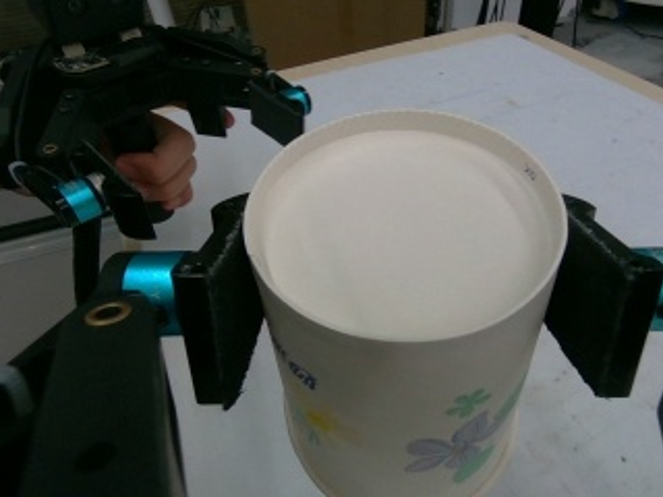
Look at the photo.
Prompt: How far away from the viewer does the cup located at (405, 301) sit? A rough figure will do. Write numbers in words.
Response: Seven centimetres.

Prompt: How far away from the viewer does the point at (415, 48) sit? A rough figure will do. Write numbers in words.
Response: Sixty-one centimetres.

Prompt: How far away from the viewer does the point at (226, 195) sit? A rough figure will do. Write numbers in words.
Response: Thirty-nine centimetres.

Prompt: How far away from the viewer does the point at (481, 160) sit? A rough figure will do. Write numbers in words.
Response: Nine centimetres.

